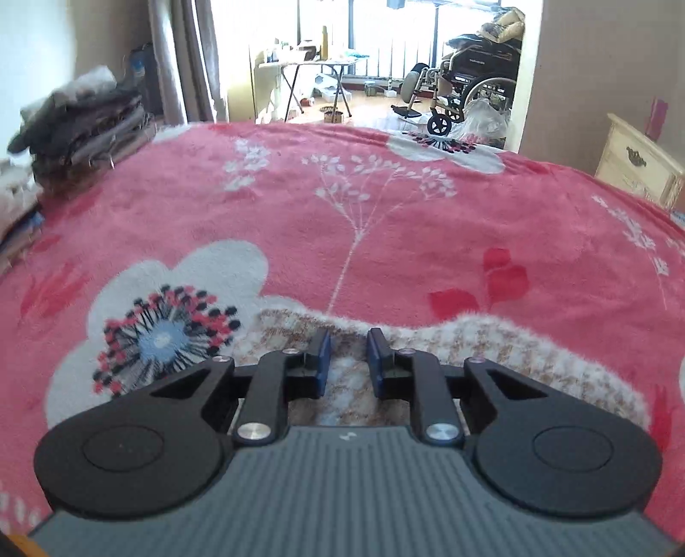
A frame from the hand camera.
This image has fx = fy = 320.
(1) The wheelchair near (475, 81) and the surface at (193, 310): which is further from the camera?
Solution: It's the wheelchair near (475, 81).
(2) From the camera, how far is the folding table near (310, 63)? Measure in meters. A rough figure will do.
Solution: About 1.64 meters.
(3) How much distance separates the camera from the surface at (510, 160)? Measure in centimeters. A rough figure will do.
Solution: Estimated at 46 centimeters.
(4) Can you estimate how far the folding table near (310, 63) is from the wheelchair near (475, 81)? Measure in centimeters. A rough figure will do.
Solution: My estimate is 98 centimeters.
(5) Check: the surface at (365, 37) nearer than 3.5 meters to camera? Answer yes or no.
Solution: Yes
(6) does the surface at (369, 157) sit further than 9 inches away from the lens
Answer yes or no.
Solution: Yes
